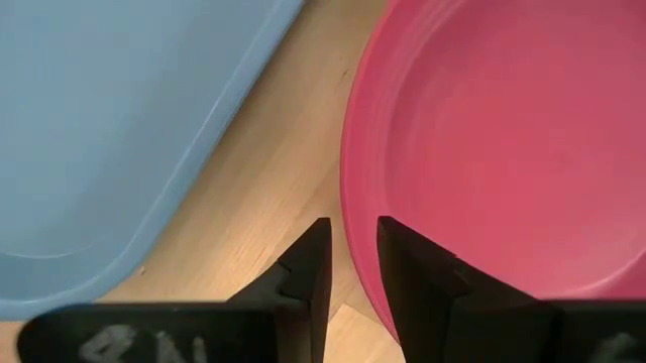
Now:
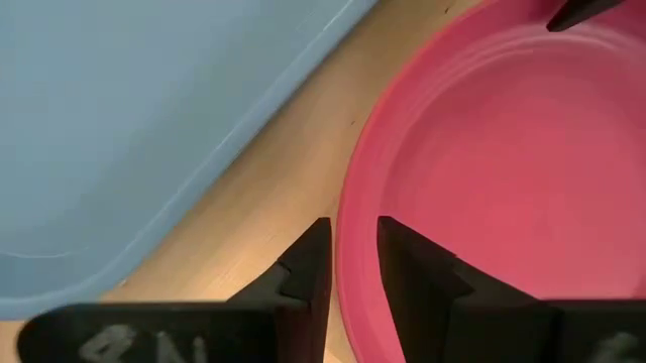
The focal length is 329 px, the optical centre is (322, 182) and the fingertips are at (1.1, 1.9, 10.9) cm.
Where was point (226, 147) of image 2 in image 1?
[213, 122]
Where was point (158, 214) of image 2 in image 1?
[158, 199]
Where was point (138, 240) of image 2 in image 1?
[143, 227]
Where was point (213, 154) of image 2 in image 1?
[201, 131]
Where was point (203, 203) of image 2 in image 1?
[201, 182]
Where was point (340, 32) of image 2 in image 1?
out of view
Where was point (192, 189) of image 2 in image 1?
[186, 169]
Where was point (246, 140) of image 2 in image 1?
[232, 110]
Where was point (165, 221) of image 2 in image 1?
[166, 205]
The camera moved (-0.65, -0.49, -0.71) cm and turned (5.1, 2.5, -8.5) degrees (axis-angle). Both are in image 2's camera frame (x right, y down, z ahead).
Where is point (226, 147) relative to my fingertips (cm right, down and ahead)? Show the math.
Match in image 1: (213, 122)
Lens distortion: small
Corrected for the turn = (213, 122) rotated by (-5.1, -2.5, 8.5) degrees = (207, 135)
Shift in x = 207 - 226 = -19 px
Pixels from centre = 207 - 322 = -115 px
Depth = (focal length · move right - pixels from centre · move ahead) / shift = (329 · (-0.65) - (-115) · (-0.71)) / (-19) = (-213.85 - 81.65) / (-19) = -295.5 / (-19) = 15.6 cm
Right of the camera = (x - centre x) · depth / focal length = (226 - 322) · 15.6 / 329 = -4.6 cm
Down from the camera = (y - centre y) · depth / focal length = (147 - 182) · 15.6 / 329 = -1.7 cm
Offset = (right, down, depth) - fingertips = (-4.6, -1.7, 15.6) - (1.1, 1.9, 10.9) = (-5.7, -3.6, 4.7) cm
Between the fingers? no
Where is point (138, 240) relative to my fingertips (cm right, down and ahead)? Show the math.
Match in image 1: (143, 227)
Lens distortion: small
Corrected for the turn = (143, 227) rotated by (-5.1, -2.5, 8.5) degrees = (114, 229)
Shift in x = 114 - 138 = -24 px
Pixels from centre = 114 - 322 = -208 px
Depth = (focal length · move right - pixels from centre · move ahead) / shift = (329 · (-0.65) - (-208) · (-0.71)) / (-24) = (-213.85 - 147.68) / (-24) = -361.53 / (-24) = 15.1 cm
Right of the camera = (x - centre x) · depth / focal length = (138 - 322) · 15.1 / 329 = -8.4 cm
Down from the camera = (y - centre y) · depth / focal length = (240 - 182) · 15.1 / 329 = 2.7 cm
Offset = (right, down, depth) - fingertips = (-8.4, 2.7, 15.1) - (1.1, 1.9, 10.9) = (-9.5, 0.8, 4.2) cm
Between the fingers? no
